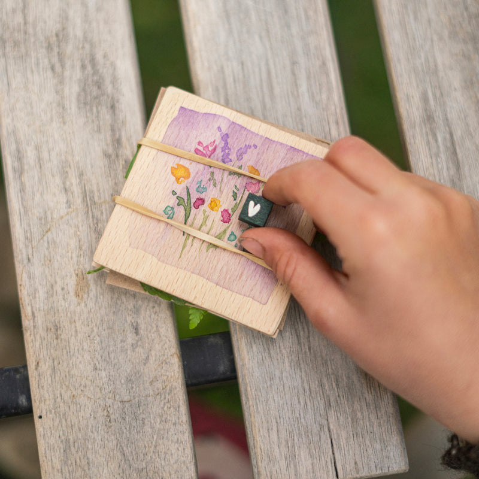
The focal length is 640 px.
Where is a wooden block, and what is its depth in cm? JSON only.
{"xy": [205, 209], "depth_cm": 25.6}
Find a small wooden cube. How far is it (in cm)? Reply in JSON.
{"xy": [255, 211], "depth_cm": 25.0}
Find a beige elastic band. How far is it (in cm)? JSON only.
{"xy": [187, 229], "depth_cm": 25.2}
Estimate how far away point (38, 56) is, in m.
0.27
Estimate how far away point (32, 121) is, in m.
0.27
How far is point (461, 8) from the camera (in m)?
0.28
